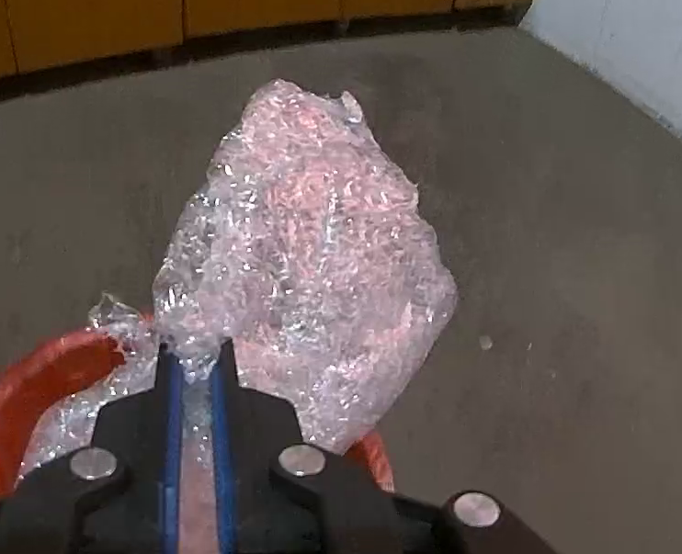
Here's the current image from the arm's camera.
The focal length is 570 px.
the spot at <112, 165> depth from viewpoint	36.3 inches
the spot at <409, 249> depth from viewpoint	7.9 inches
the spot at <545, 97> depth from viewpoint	52.9 inches
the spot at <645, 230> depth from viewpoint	40.6 inches
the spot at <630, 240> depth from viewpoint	39.4 inches
